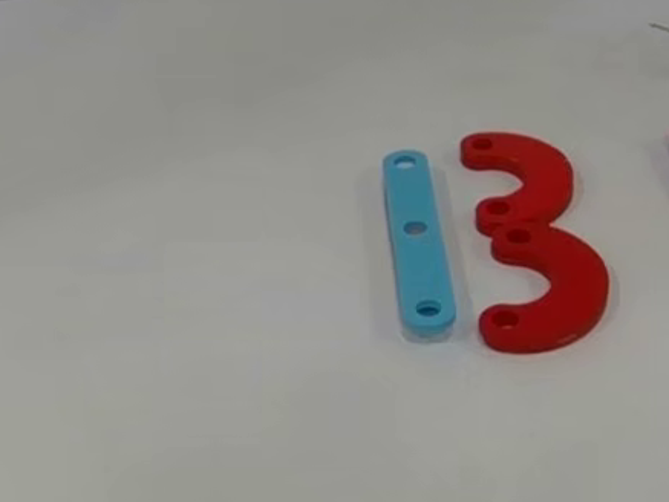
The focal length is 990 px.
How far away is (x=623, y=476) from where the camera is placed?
0.303 meters

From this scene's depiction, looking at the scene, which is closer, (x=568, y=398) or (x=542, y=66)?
(x=568, y=398)

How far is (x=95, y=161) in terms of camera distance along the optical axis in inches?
19.11

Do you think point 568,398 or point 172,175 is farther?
point 172,175

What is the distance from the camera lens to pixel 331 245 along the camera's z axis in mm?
407

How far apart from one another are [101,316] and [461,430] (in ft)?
0.504

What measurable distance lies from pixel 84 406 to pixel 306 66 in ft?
0.827

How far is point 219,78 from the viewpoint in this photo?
0.537 metres

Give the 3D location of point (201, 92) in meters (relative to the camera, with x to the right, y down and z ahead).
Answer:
(-0.072, -0.084, 0.526)

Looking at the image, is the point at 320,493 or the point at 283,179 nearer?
the point at 320,493

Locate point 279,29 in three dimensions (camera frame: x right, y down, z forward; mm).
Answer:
(-33, -127, 575)

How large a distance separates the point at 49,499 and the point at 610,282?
0.213 m

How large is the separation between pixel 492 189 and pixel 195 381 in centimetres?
15.4

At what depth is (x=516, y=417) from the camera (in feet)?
1.068

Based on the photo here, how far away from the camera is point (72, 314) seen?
0.392 metres

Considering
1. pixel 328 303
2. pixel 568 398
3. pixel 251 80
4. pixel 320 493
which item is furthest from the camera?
pixel 251 80

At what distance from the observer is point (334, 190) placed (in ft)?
1.439

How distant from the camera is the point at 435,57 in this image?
1.708 feet

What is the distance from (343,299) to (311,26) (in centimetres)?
24.2

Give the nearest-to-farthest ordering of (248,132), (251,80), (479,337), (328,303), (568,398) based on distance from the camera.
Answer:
(568,398) → (479,337) → (328,303) → (248,132) → (251,80)

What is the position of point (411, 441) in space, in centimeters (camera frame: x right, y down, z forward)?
(2.4, 6.2, 32.2)

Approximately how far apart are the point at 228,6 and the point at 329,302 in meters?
0.292

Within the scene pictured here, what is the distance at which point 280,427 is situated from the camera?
33.2cm
